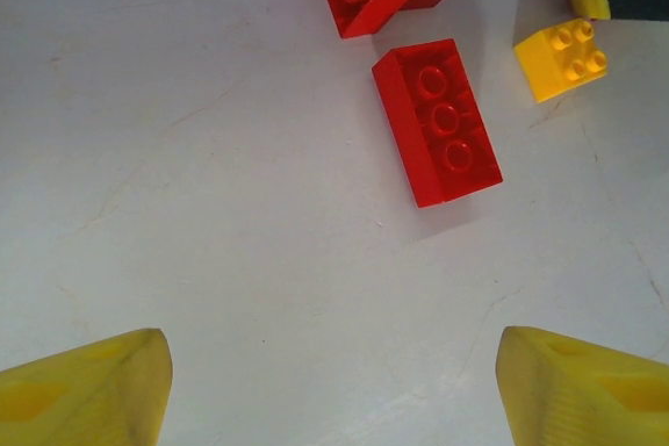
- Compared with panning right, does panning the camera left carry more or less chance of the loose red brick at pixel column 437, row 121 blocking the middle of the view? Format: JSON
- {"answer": "less"}
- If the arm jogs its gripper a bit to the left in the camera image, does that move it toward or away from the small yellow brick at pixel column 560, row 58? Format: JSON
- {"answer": "away from"}
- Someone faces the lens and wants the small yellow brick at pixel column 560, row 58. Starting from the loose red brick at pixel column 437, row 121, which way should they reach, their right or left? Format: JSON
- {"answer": "left"}
